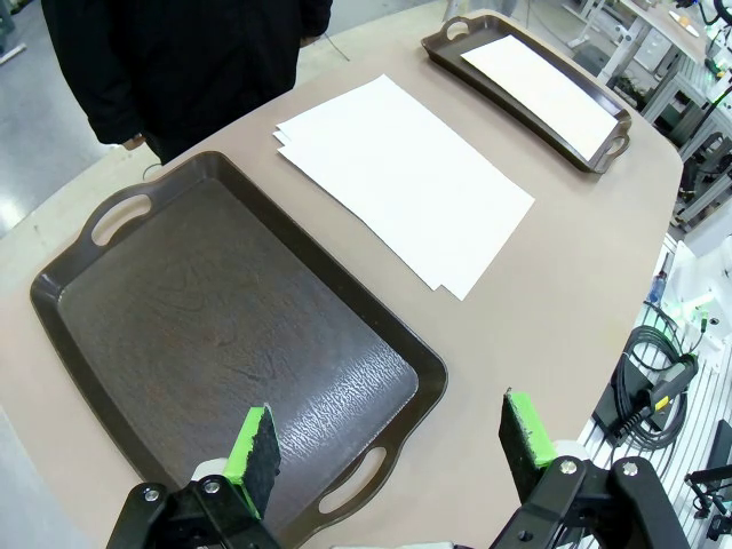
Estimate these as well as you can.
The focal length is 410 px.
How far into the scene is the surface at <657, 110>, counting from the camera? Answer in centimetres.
154.6

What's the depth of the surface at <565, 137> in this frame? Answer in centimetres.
63.0

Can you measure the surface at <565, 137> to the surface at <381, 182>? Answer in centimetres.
36.7

